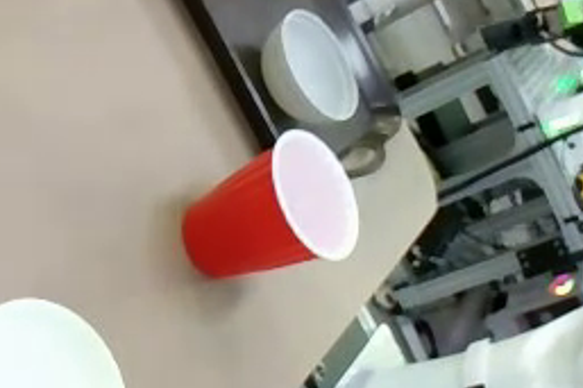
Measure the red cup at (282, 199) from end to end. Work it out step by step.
Actual size ≈ 12.8 cm
Edge pixels: (183, 215), (352, 189)
Size in pixels = √((352 - 183)² + (215 - 189)²) = 171 px
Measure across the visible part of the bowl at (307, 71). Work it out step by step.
Actual size ≈ 10.6 cm
Edge pixels: (286, 19), (326, 123)
Size in pixels = √((326 - 286)² + (123 - 19)²) = 111 px
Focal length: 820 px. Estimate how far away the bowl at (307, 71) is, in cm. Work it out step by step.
Depth = focal length · actual size / size in pixels = 820 · 10.6 / 111 = 78.3 cm
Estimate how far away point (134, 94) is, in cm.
62.9
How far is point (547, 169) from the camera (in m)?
2.095
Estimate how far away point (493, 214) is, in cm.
245.2
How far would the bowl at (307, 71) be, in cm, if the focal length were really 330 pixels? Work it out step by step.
Depth = focal length · actual size / size in pixels = 330 · 10.6 / 111 = 31.5 cm
